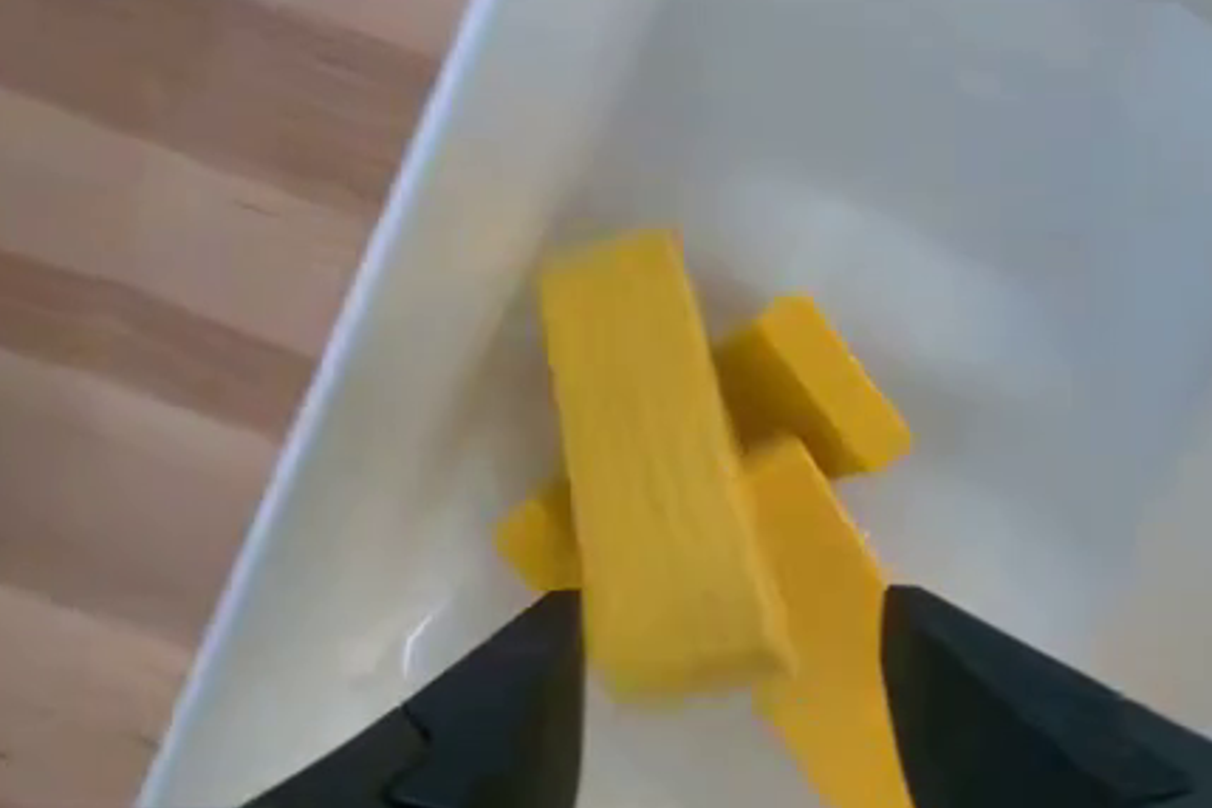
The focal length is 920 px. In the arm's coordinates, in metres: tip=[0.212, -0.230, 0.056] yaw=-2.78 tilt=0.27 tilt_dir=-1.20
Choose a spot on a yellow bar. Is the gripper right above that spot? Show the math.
Yellow bar: pixel (654, 524)
Spot straight below the gripper: (742, 622)
Error right in the image: about -0.011 m
Error up in the image: about 0.011 m
Image right, in the arm's axes = (cos(yaw), sin(yaw)) = (cos(-2.78), sin(-2.78)) = (-0.935, -0.354)
Image up, in the arm's axes = (-sin(yaw), cos(yaw)) = (0.354, -0.935)
Move = error right * image right + error up * image up = -0.011 * (-0.935, -0.354) + 0.011 * (0.354, -0.935) = (0.014, -0.006) m
Target = tip + move = (0.212, -0.230) + (0.014, -0.006) = (0.226, -0.236) m
Distance to move = sqrt(0.014^2 + (-0.006)^2) = 0.015 m
Lined up (within 0.02 m)? 0.015 < 0.02, so yes
